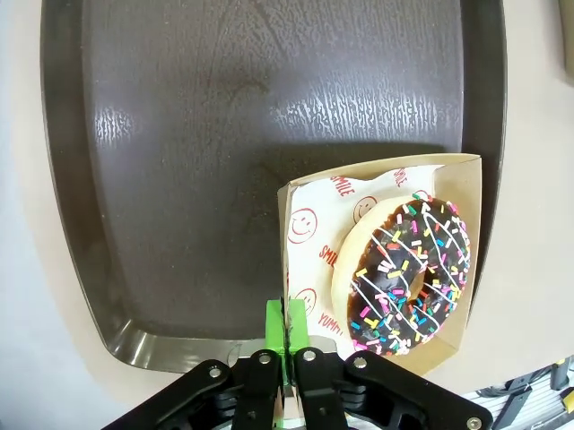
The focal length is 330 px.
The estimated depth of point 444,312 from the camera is 0.174 metres.
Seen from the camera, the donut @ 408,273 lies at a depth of 0.156 metres.
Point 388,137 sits 0.190 metres from the camera.
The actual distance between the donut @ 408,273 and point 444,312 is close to 0.046 metres.
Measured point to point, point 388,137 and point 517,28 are 0.139 metres apart.
